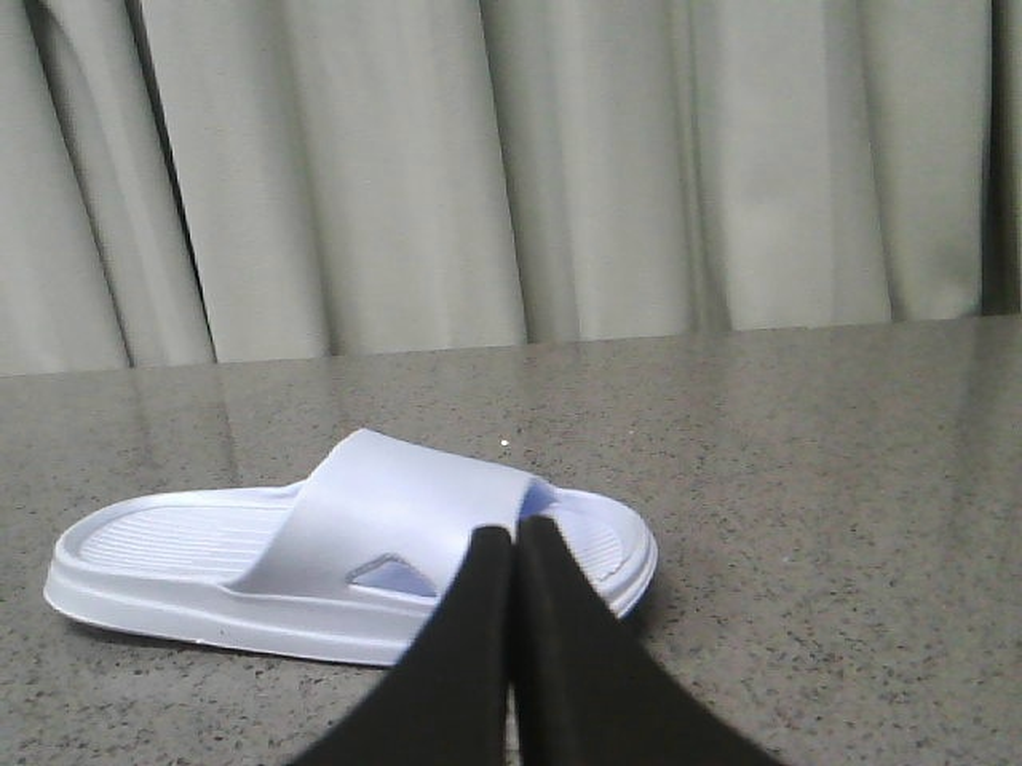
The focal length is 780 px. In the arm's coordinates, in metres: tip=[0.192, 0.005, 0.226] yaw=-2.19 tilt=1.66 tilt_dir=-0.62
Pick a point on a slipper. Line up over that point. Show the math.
Slipper: pixel (331, 565)
Spot straight below the gripper: below the image
Error right in the image ≈ -0.071 m
Error up in the image ≈ 0.135 m
Image right, in the arm's axes = (cos(yaw), sin(yaw)) = (cos(-2.19), sin(-2.19)) = (-0.580, -0.814)
Image up, in the arm's axes = (-sin(yaw), cos(yaw)) = (0.814, -0.580)
Move = error right · image right + error up · image up = -0.071 · (-0.580, -0.814) + 0.135 · (0.814, -0.580) = (0.151, -0.021) m
New position = tip + move = (0.192, 0.005) + (0.151, -0.021) = (0.343, -0.016) m
Distance to move = √(0.151² + (-0.021)²) = 0.152 m
Lined up before moving (within 0.02 m)? 0.152 ≥ 0.02, so no
